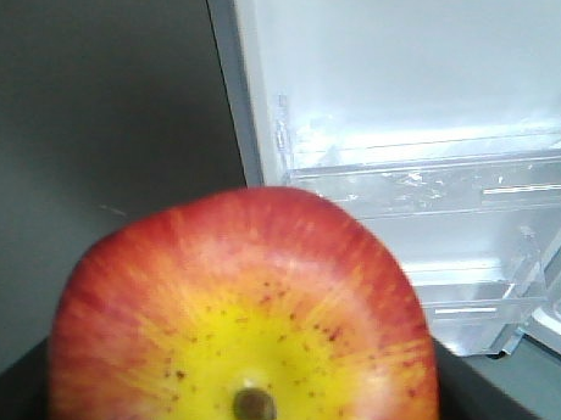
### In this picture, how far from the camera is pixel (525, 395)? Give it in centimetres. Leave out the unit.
112.1

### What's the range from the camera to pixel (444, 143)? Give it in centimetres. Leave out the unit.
54.0

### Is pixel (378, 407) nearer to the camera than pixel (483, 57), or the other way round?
pixel (378, 407)

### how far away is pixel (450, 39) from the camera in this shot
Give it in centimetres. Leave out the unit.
45.5

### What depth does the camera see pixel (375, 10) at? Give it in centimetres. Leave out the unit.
43.5

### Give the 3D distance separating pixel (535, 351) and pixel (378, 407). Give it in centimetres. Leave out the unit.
117.4

